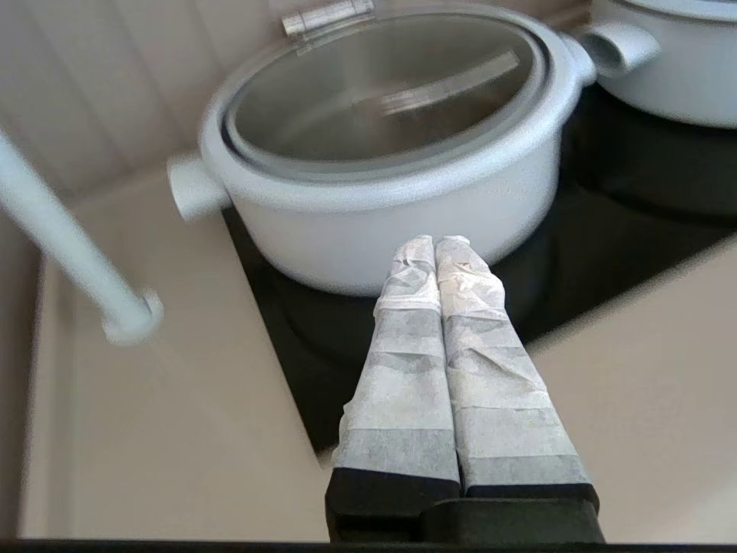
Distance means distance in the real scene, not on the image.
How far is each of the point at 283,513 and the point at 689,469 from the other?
0.847 feet

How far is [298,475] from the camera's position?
1.127ft

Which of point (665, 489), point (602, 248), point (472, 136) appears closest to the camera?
point (665, 489)

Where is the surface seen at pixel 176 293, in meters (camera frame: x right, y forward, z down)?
(-0.186, 0.496, 0.016)

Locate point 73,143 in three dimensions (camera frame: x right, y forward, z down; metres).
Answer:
(-0.338, 0.591, -0.153)

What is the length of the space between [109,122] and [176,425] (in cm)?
38.4

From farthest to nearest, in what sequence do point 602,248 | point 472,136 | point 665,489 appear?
point 602,248
point 472,136
point 665,489

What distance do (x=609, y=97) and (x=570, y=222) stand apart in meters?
0.23

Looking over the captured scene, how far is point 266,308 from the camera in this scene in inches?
17.82

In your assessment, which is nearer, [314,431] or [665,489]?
[665,489]

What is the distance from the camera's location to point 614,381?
345mm

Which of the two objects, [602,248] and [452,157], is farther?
[602,248]

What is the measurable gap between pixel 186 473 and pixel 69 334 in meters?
0.20

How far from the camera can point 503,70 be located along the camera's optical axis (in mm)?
481

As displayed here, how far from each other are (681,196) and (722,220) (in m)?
0.04

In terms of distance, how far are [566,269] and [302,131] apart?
0.33 m

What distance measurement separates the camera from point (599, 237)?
17.08 inches

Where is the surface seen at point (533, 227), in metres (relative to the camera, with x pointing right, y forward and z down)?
(0.152, 0.452, -0.044)

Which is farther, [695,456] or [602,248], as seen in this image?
[602,248]

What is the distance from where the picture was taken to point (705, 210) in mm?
431

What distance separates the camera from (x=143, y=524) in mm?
342

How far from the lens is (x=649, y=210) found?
444 mm

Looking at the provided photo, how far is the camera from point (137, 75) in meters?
0.57
